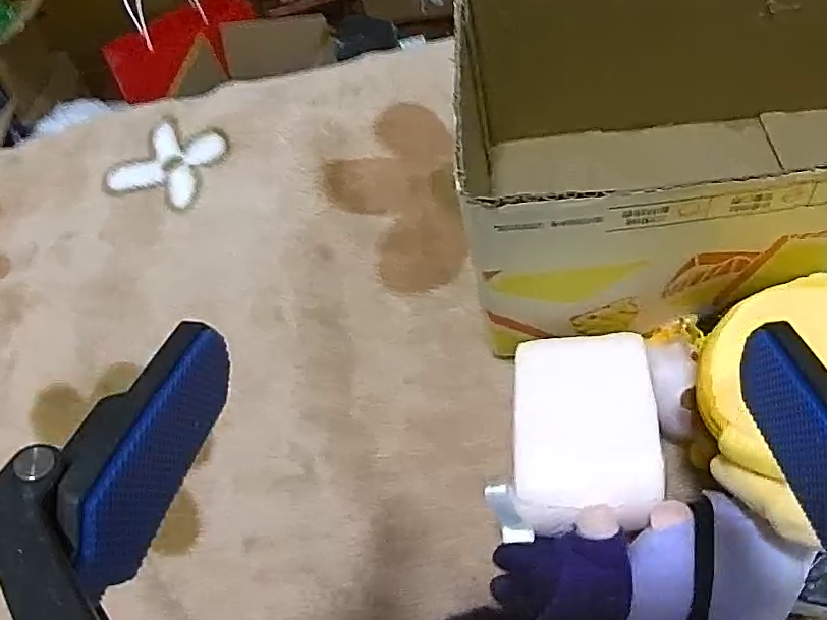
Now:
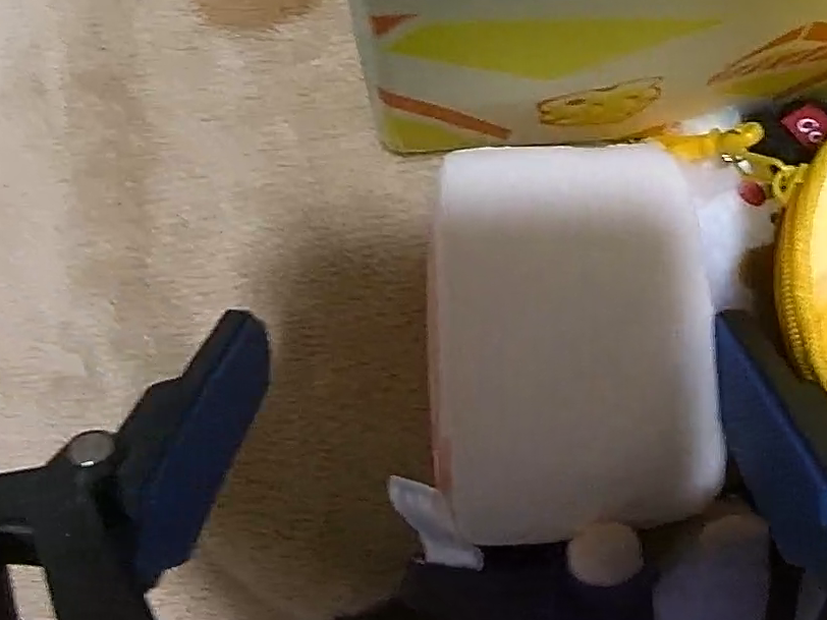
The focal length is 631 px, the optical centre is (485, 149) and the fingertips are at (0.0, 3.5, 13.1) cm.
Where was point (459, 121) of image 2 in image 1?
[530, 331]
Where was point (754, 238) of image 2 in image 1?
[691, 380]
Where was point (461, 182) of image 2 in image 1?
[526, 352]
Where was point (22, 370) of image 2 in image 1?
[258, 472]
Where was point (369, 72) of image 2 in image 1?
[484, 315]
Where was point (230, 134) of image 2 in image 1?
[403, 349]
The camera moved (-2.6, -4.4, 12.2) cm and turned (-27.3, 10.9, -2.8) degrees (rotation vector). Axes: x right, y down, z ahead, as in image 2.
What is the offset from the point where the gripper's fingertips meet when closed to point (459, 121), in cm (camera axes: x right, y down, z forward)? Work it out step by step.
Same point in image 1: (530, 331)
Lens distortion: too large to triangulate
Depth: about 13.7 cm
Right of the camera = (x - centre x) * depth / focal length = (459 - 485) * 13.7 / 631 = -0.6 cm
Down from the camera = (y - centre y) * depth / focal length = (121 - 149) * 13.7 / 631 = -0.6 cm
From the fingertips = (right, down, depth) - fingertips = (-0.6, -0.6, 13.7) - (0.0, 3.5, 13.1) = (-0.6, -4.1, 0.6) cm
Between the fingers? no
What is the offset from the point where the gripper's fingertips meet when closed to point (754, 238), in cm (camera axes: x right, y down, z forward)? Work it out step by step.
Same point in image 1: (691, 380)
Lens distortion: large, but it mostly cancels out here
Corrected for the turn = (691, 380) rotated by (27.3, -10.9, 2.8) degrees = (552, 72)
Disparity in x = 552 - 754 = -202 px
Pixels from centre = 552 - 485 = 67 px
Depth = (focal length * move right - pixels from centre * move ahead) / disparity = (631 * (-2.6) - 67 * 12.2) / (-202) = (-1640.6 - 817.4) / (-202) = -2458 / (-202) = 12.2 cm
Right of the camera: about 5.6 cm
Down from the camera: about 1.9 cm
From the fingertips = (right, down, depth) - fingertips = (5.6, 1.9, 12.2) - (0.0, 3.5, 13.1) = (5.6, -1.6, -0.9) cm
Between the fingers? no
